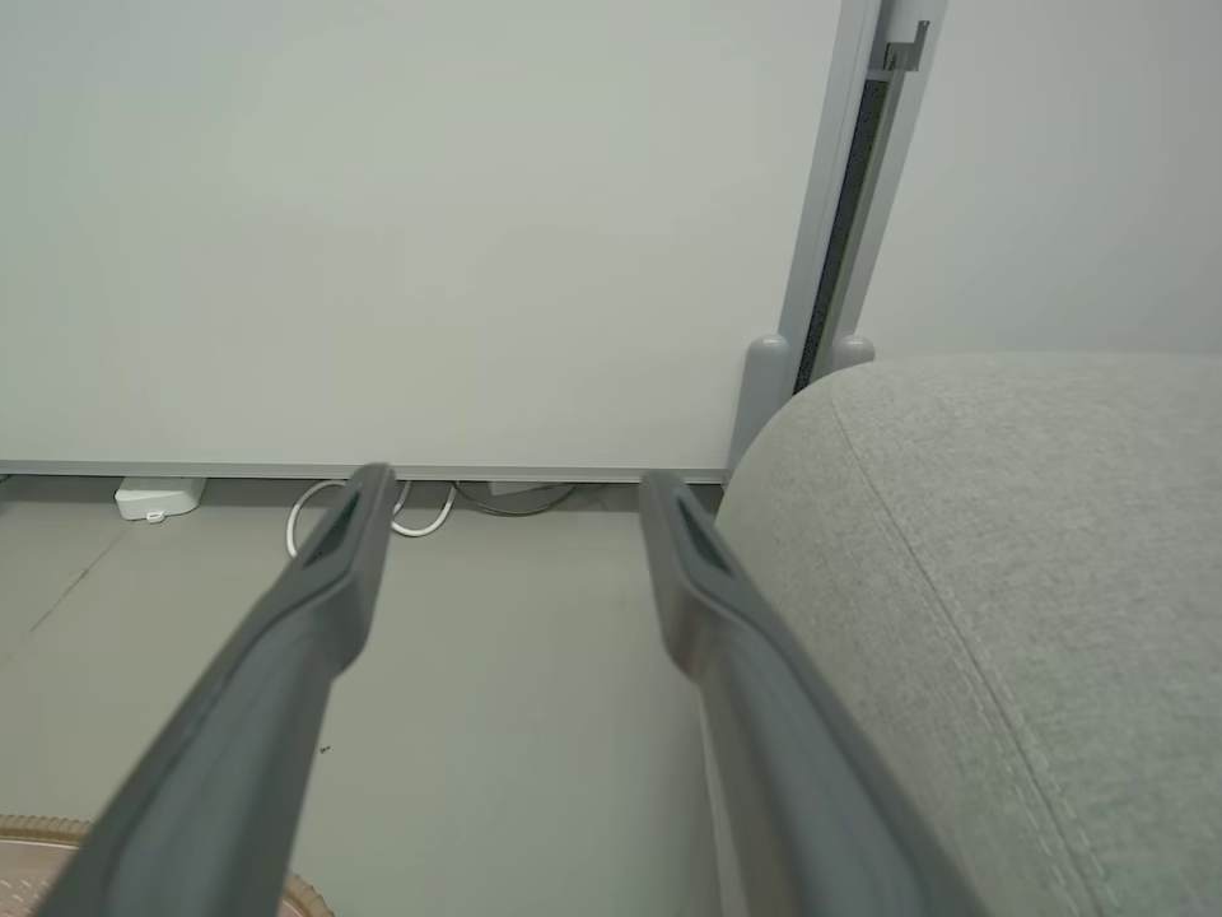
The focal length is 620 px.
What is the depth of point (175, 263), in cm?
59.8
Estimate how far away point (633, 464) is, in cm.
70.0
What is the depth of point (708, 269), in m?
0.571
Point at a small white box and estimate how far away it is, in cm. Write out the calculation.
Location: (158, 497)
Endpoints: (115, 499), (199, 500)
Apparent size = √((199 − 115)² + (500 − 499)²) = 84 px
True size ≈ 9.9 cm
Depth = focal length × true size / apparent size = 620 × 9.9 / 84 = 73.1 cm
